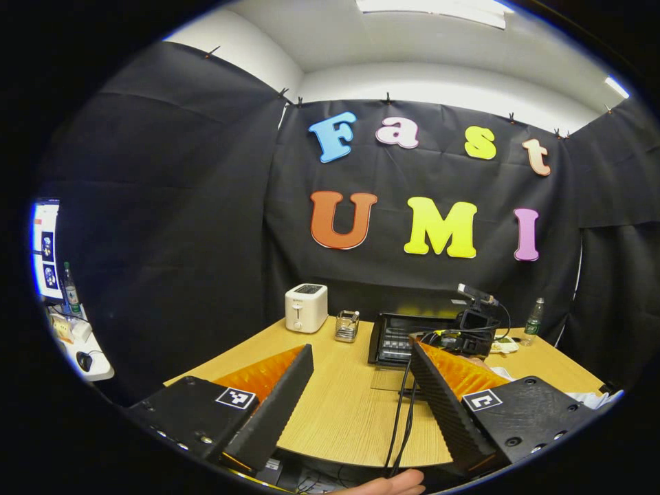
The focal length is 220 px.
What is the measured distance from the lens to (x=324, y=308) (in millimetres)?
810

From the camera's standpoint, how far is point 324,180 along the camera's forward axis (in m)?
1.020

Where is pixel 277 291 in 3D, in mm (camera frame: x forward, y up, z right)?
(1056, -246, -268)

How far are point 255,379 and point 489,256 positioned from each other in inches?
39.12

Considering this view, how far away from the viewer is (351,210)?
0.964 metres

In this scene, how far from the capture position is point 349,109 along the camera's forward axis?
3.314 feet

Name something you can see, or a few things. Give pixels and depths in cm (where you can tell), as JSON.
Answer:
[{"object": "bottle", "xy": [534, 317], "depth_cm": 46.2}, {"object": "wooden table", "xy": [343, 406], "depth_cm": 34.2}, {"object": "oven", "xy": [402, 336], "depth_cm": 49.8}, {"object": "white toaster", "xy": [305, 306], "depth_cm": 70.2}, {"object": "small glass holder", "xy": [346, 324]}]

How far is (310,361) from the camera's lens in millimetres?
139

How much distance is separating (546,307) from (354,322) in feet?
3.185

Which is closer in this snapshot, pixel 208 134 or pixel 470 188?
pixel 208 134

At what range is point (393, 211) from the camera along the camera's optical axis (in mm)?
913

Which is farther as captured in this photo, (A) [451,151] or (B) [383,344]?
(A) [451,151]

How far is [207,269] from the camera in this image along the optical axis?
769mm

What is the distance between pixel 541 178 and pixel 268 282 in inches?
61.02

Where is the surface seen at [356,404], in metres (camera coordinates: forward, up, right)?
(0.347, -0.373, 0.037)

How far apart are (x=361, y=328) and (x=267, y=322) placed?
0.558m

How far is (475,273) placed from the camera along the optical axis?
30.95 inches
